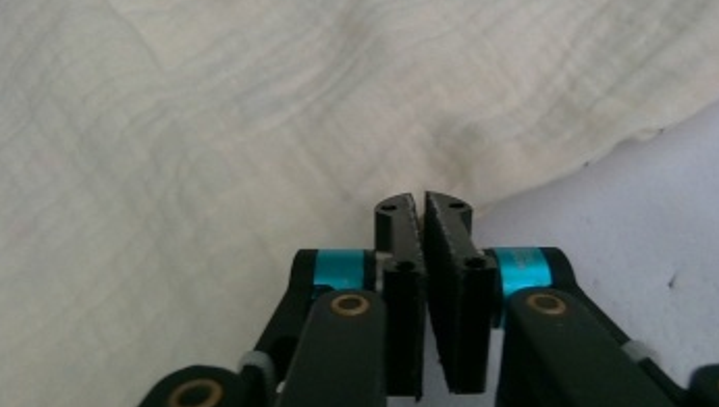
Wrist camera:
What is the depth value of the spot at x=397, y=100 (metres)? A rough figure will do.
Approximately 0.16 metres.
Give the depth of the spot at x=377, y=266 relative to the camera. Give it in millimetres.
Its depth is about 85 millimetres.
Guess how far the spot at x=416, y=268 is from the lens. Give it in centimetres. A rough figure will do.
Approximately 8 centimetres.
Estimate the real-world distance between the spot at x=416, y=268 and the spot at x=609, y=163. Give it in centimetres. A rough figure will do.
Around 10 centimetres.
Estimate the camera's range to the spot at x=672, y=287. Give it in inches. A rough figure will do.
Roughly 5 inches from the viewpoint.
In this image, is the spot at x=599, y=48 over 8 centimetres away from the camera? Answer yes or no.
yes
